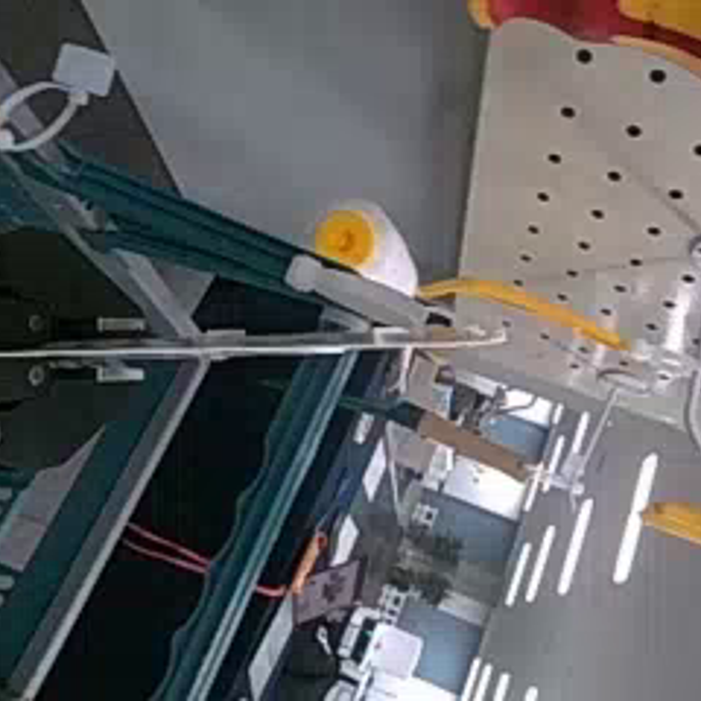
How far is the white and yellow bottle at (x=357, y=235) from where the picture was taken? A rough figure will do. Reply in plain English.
About 27cm from the camera.
